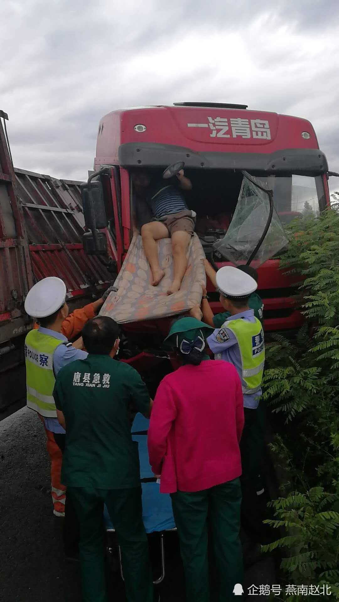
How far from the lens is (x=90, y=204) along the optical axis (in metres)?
4.85

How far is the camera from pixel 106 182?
5.12 m

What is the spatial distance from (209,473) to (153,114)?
3.83m

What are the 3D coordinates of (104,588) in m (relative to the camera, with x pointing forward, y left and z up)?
(2.54, 0.37, -1.67)

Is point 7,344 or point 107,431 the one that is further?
point 7,344

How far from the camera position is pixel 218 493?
94.7 inches

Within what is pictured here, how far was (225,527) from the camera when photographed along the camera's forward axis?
2416 mm

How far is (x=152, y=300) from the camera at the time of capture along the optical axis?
4.01 m

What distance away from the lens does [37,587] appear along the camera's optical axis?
292cm

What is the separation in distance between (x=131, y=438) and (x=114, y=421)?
24 cm

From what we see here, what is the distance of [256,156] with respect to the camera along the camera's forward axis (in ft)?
16.1

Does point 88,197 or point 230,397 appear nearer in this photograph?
point 230,397

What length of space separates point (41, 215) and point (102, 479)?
16.1ft

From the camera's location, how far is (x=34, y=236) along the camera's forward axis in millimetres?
5961

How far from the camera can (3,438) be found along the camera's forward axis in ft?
17.0

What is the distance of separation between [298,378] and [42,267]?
3.57 m

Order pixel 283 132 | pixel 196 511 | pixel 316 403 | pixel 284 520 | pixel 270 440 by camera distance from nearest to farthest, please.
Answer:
pixel 196 511 < pixel 284 520 < pixel 316 403 < pixel 270 440 < pixel 283 132

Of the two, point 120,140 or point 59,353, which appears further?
point 120,140

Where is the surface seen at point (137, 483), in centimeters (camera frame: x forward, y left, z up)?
(246, 18, -102)

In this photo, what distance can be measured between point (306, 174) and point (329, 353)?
8.46ft

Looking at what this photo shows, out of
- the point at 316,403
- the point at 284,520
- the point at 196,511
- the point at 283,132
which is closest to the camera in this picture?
the point at 196,511

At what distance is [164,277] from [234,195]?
1802 mm

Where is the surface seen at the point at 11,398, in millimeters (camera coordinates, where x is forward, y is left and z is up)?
(4035, 1455, -893)
